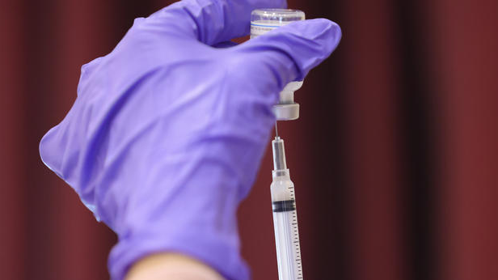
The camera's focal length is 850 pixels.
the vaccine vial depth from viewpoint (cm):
32
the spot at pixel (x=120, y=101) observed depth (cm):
27
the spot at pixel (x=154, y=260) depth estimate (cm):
23
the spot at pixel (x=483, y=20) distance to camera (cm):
45
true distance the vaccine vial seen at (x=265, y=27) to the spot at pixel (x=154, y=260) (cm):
12
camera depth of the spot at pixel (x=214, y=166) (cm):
25
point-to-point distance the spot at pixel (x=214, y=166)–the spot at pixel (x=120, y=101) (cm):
4
